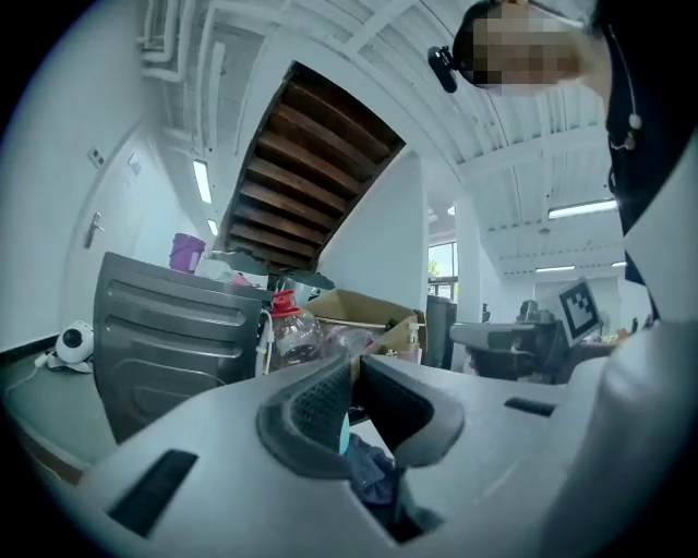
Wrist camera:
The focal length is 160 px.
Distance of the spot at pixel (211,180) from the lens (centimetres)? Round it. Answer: It's about 179 centimetres away.
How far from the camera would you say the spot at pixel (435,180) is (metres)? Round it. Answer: The camera is 1.60 metres from the spot at pixel (435,180).
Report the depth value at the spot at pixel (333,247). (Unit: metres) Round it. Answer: I'd say 2.16 metres.
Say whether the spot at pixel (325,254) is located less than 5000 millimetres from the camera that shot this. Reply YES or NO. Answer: YES
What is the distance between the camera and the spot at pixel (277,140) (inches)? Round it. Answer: I'd say 45 inches.
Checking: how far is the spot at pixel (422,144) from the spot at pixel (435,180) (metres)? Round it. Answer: About 0.52 metres, straight-line.
